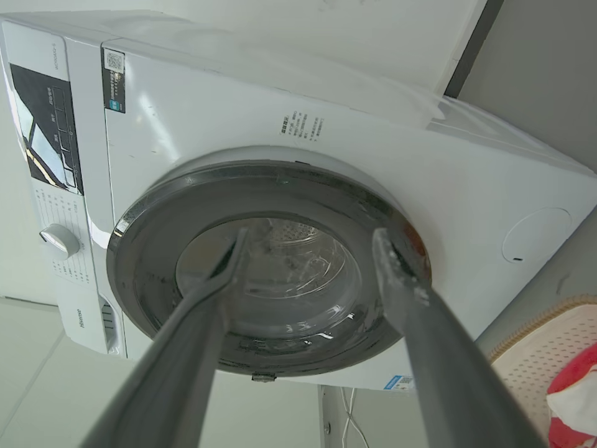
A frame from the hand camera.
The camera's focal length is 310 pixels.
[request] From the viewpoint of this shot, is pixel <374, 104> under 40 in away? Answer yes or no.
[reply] yes
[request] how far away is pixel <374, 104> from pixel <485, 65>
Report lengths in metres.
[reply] Just about 0.627 m.
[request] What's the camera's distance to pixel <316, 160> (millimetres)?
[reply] Approximately 369 mm.
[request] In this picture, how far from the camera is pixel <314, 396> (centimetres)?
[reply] 145.9 cm.
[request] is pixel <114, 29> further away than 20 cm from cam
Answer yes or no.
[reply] yes
